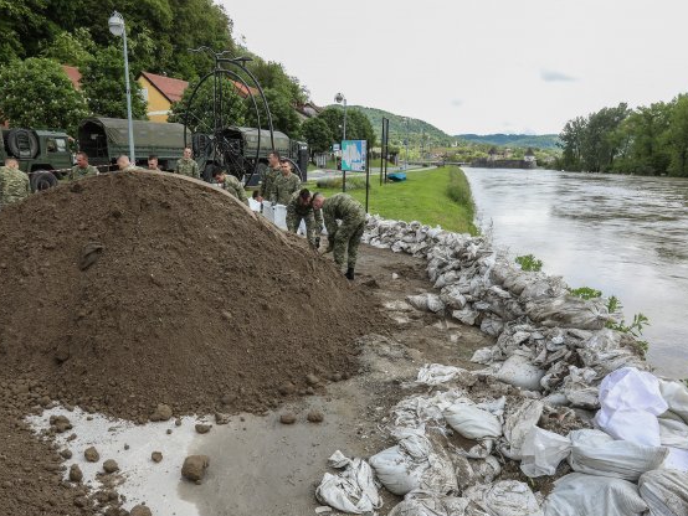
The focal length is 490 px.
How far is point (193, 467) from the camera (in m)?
3.172
